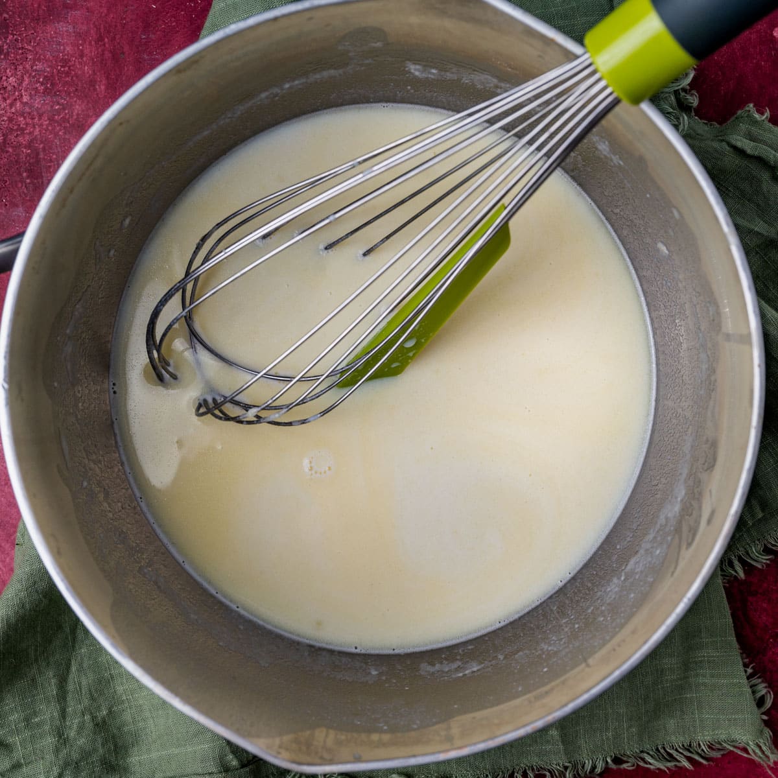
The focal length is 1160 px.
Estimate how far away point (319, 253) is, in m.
0.34
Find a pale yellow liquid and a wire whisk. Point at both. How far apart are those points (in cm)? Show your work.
Pale yellow liquid: at (405, 444), depth ≈ 33.8 cm
Wire whisk: at (419, 233), depth ≈ 34.1 cm
Difference across the image ≈ 6.2 cm
Depth difference = 34.1 - 33.8 = 0.3 cm
Distance = √(difference across the image² + depth difference²) = √(6.2² + 0.3²) = 6.2 cm
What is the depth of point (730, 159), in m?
0.34
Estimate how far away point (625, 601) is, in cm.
32.5
